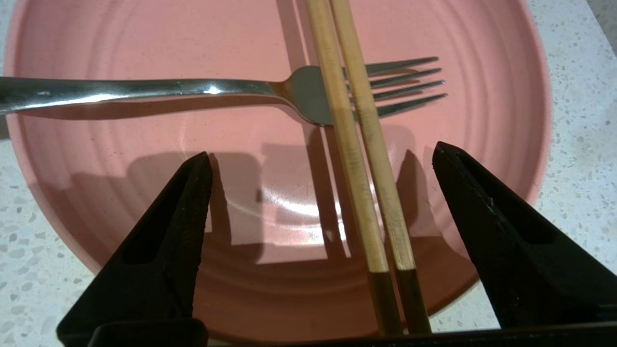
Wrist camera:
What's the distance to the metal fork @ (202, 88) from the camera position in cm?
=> 12.3
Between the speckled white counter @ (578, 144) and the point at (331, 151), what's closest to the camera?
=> point at (331, 151)
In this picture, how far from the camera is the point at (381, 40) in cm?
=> 14.0
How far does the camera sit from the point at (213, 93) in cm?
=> 12.5
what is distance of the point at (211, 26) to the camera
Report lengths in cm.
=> 14.0
